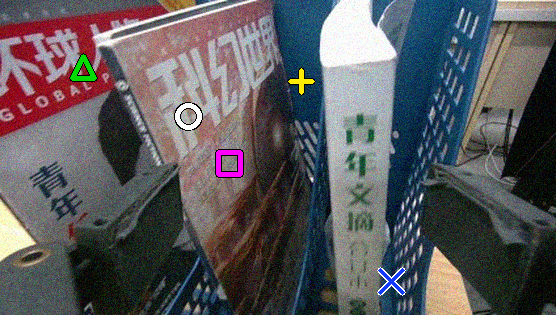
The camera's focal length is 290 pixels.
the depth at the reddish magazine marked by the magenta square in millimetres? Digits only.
167
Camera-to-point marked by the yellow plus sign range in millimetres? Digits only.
283
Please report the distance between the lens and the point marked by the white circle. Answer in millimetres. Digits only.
131
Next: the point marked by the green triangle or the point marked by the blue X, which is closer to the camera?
point marked by the green triangle
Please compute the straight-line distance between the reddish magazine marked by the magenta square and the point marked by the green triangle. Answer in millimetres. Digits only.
117
